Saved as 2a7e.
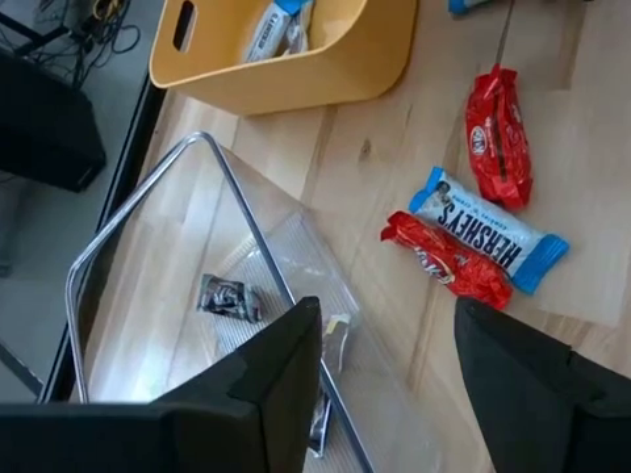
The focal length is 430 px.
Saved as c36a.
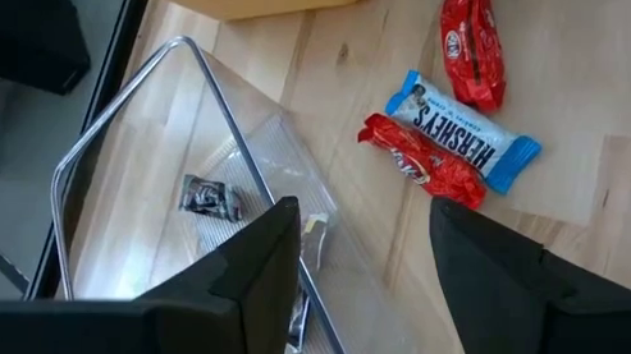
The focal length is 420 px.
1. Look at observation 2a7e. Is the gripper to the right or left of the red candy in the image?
Left
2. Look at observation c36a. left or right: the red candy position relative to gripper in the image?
Right
